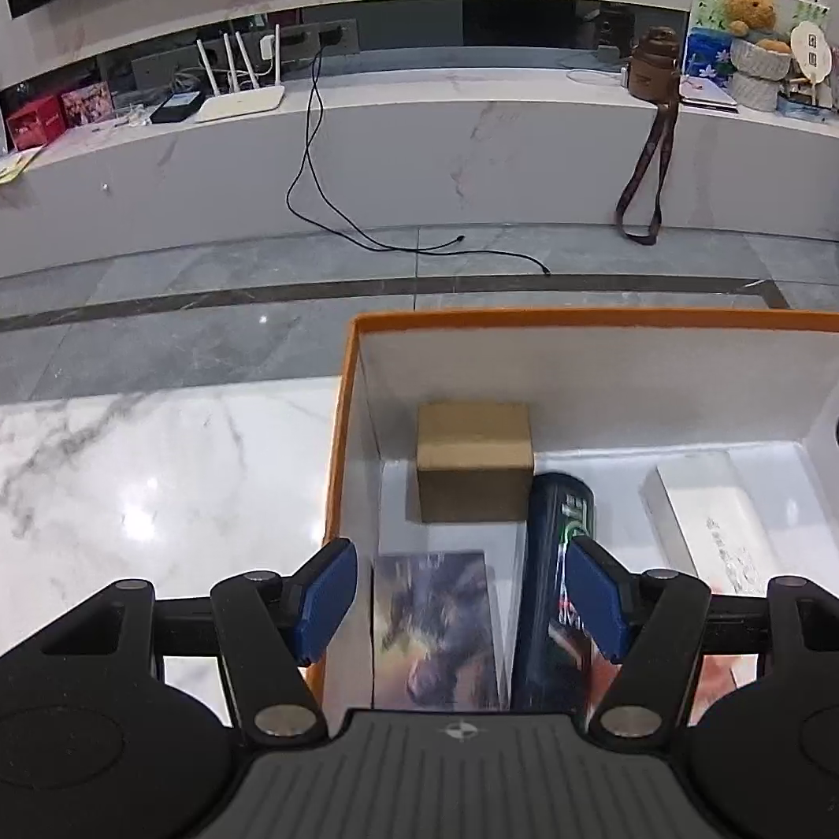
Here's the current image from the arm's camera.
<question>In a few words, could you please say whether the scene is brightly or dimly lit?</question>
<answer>Brightly lit, with some glare</answer>
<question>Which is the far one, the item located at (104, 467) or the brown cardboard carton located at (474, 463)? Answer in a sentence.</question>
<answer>Out of the item located at (104, 467) and the brown cardboard carton located at (474, 463), the one further from the camera is the item located at (104, 467).</answer>
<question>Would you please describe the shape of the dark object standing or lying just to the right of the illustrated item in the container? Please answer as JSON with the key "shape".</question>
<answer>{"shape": "cylinder"}</answer>
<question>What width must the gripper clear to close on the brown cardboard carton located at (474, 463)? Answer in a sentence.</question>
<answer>The true width of the brown cardboard carton located at (474, 463) is 0.056 m.</answer>
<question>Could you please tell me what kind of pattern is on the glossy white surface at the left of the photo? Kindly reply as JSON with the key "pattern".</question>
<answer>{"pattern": "grey marble veining"}</answer>
